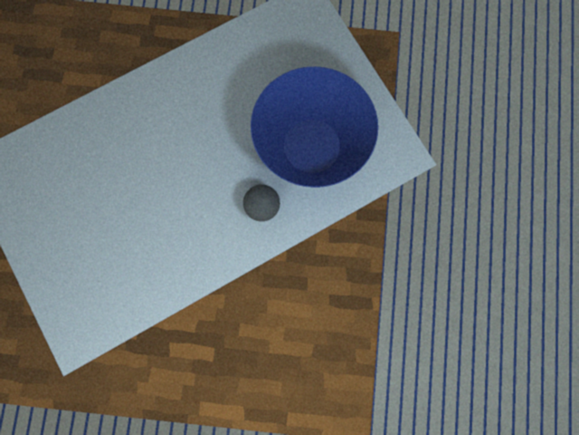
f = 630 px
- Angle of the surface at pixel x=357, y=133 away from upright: 29 degrees
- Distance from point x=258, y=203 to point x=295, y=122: 16.3 centimetres
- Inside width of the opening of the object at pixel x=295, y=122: 18.3 centimetres
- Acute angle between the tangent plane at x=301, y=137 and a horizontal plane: 0 degrees
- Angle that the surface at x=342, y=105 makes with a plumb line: 29 degrees
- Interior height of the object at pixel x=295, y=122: 9.0 centimetres
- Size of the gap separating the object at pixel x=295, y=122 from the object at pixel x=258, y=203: 2.9 centimetres
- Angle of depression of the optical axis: 77 degrees
